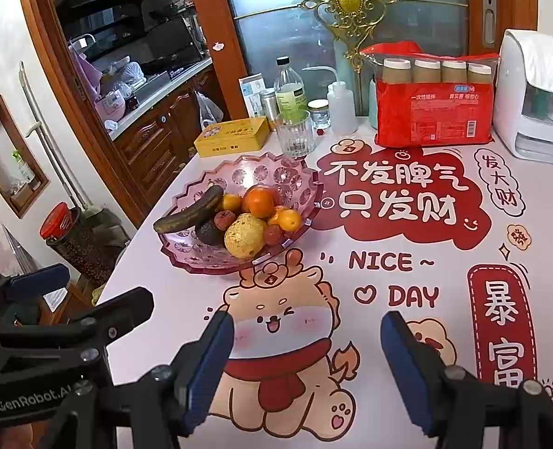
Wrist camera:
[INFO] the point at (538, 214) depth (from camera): 14 in
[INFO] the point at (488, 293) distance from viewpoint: 12 in
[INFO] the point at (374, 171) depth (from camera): 21 in
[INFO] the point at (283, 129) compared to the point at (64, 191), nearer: The point at (283, 129)
